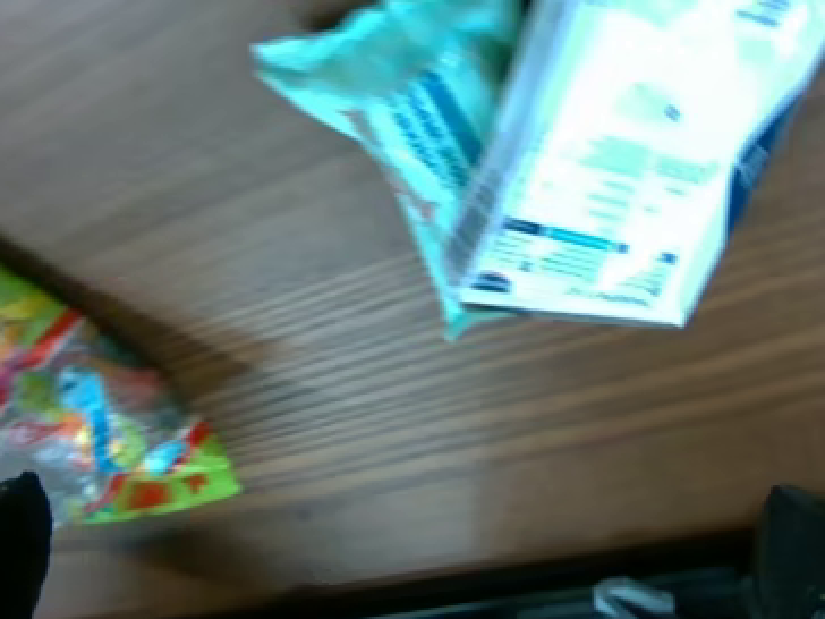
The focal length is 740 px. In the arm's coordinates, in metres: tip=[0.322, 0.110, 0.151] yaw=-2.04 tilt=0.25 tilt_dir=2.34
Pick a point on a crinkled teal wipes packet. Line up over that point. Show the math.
Crinkled teal wipes packet: at (395, 78)
Going straight down, the gripper lands at: (443, 78)
Offset right in the picture ≈ -0.014 m
Offset up in the picture ≈ -0.001 m
Picture right, in the arm's axes = (cos(yaw), sin(yaw)) = (cos(-2.04), sin(-2.04)) = (-0.452, -0.892)
Picture up, in the arm's axes = (-sin(yaw), cos(yaw)) = (0.892, -0.452)
Move = offset right × picture right + offset up × picture up = -0.014 × (-0.452, -0.892) + (-0.001) × (0.892, -0.452) = (0.005, 0.013) m
Target = tip + move = (0.322, 0.110) + (0.005, 0.013) = (0.327, 0.123) m
Length of the move = √(0.005² + 0.013²) = 0.014 m
Lined up before the move (within 0.02 m)? 0.014 < 0.02, so yes
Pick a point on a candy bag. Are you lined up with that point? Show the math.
Candy bag: at (16, 395)
Going straight down, the gripper lands at: (443, 78)
Offset right in the picture ≈ -0.169 m
Offset up in the picture ≈ -0.145 m
Picture right, in the arm's axes = (cos(yaw), sin(yaw)) = (cos(-2.04), sin(-2.04)) = (-0.452, -0.892)
Picture up, in the arm's axes = (-sin(yaw), cos(yaw)) = (0.892, -0.452)
Move = offset right × picture right + offset up × picture up = -0.169 × (-0.452, -0.892) + (-0.145) × (0.892, -0.452) = (-0.053, 0.216) m
Target = tip + move = (0.322, 0.110) + (-0.053, 0.216) = (0.269, 0.326) m
Length of the move = √((-0.053)² + 0.216²) = 0.222 m
Lined up (within 0.02 m)? 0.222 ≥ 0.02, so no
